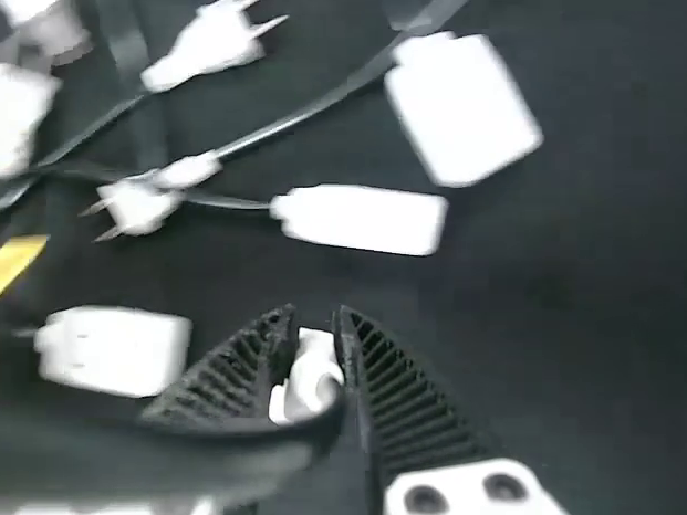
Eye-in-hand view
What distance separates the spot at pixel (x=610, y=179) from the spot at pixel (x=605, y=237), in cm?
Around 2.3 cm.
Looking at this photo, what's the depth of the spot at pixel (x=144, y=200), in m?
Close to 0.210 m.
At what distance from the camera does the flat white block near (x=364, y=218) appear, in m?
Somewhere near 0.184 m.
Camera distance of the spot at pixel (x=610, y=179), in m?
Roughly 0.199 m.
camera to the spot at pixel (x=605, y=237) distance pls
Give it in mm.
It's 201 mm away.
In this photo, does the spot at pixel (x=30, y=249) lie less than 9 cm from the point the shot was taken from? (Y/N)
N.
